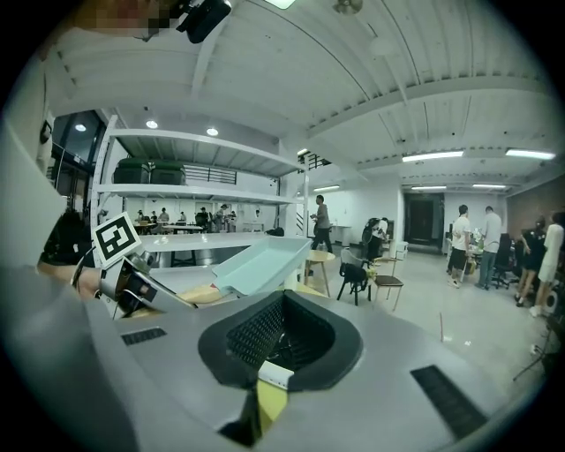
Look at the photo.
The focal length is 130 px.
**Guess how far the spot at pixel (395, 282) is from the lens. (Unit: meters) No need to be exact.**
1.4

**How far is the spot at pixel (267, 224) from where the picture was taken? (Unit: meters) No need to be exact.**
4.4

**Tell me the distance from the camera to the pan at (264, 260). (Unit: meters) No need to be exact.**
0.4

